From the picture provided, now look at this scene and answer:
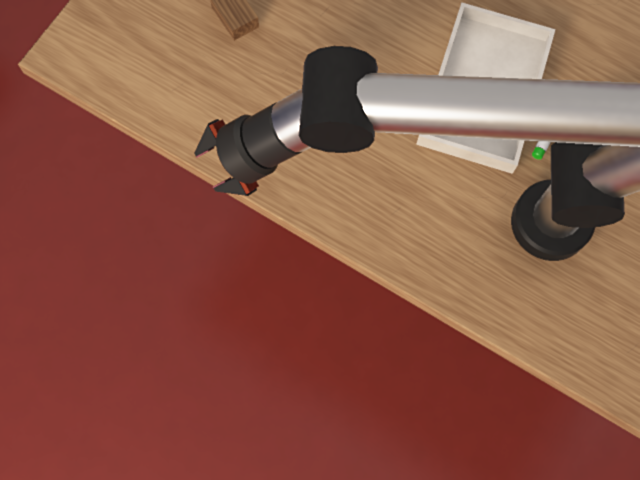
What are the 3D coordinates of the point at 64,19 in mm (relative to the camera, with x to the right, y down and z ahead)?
(-369, -318, 1203)

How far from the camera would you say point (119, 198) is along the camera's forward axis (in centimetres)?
205.1

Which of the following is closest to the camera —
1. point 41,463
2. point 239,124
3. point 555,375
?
point 239,124

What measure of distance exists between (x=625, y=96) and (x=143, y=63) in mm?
676

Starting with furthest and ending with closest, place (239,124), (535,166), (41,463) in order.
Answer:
(41,463), (535,166), (239,124)

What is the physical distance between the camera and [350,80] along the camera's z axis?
33.70 inches

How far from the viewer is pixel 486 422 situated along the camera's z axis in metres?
1.901

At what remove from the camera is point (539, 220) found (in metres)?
1.064

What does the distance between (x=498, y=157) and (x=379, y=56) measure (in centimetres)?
22.9

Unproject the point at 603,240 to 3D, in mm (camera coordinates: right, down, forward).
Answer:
(378, 1, 1112)

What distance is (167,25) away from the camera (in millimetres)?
1202

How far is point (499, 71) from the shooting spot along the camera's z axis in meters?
1.182

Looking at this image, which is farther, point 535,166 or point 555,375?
point 535,166

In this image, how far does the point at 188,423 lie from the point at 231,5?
1.048 meters

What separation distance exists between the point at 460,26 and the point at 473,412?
1006mm

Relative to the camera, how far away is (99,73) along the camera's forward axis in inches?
46.38

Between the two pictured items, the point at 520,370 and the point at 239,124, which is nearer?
the point at 239,124

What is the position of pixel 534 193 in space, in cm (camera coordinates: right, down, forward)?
(28.1, -6.1, 109.4)

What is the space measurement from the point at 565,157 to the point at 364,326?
3.512 ft

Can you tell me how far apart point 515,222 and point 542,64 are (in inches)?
9.30

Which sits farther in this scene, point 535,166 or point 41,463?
point 41,463

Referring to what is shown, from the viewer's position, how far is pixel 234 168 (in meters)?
0.944

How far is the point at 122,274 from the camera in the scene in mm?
1995
